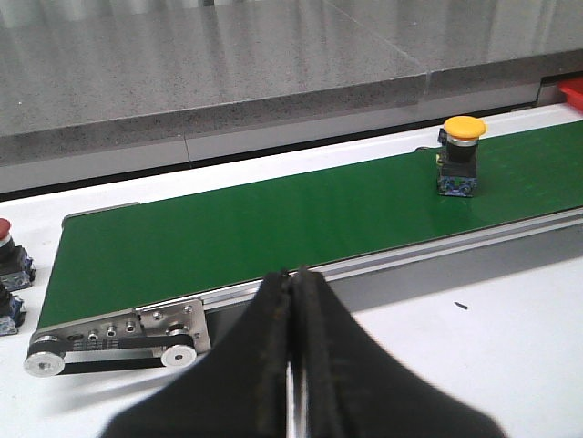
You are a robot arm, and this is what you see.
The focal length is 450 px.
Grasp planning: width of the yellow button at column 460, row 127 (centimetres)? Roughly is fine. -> The yellow button at column 460, row 127: about 4 centimetres.
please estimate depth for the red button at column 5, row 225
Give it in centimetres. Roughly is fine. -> Estimated at 46 centimetres.
